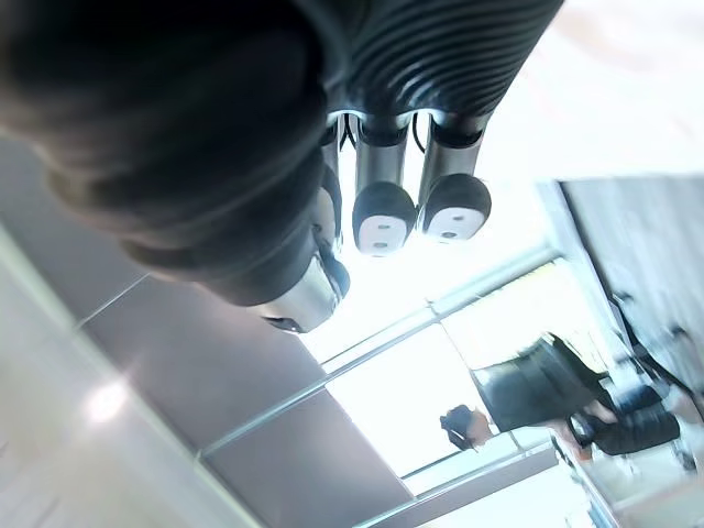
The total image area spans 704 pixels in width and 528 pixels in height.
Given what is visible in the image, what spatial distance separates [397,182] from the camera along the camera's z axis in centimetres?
12.7

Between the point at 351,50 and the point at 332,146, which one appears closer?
the point at 351,50

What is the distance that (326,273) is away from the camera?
10.8 centimetres

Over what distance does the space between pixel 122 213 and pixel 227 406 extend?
2308 millimetres

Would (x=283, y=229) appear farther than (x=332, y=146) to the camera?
No

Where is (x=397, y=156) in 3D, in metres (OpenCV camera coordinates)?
(0.019, -0.043, 0.118)

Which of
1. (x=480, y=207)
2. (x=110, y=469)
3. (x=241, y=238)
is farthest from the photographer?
(x=110, y=469)

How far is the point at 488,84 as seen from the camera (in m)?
0.081

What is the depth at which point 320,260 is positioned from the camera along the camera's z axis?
96 millimetres

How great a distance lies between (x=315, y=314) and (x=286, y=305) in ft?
0.045

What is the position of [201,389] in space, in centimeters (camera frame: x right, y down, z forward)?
(-87.3, 69.9, 205.3)

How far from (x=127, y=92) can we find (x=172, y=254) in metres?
0.032

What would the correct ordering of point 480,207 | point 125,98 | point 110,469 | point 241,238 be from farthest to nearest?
point 110,469 → point 480,207 → point 241,238 → point 125,98

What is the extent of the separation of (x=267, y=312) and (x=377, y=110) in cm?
6.1

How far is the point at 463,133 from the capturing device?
104mm

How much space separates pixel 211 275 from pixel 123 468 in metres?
2.319

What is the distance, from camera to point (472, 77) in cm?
7.8

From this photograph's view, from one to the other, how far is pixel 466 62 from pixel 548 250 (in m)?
2.567

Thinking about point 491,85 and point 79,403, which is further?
point 79,403

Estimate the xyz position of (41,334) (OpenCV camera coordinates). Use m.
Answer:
(-1.573, 0.302, 1.717)

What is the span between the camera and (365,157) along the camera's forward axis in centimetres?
11.9

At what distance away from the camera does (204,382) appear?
2041 mm

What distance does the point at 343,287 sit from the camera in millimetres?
121
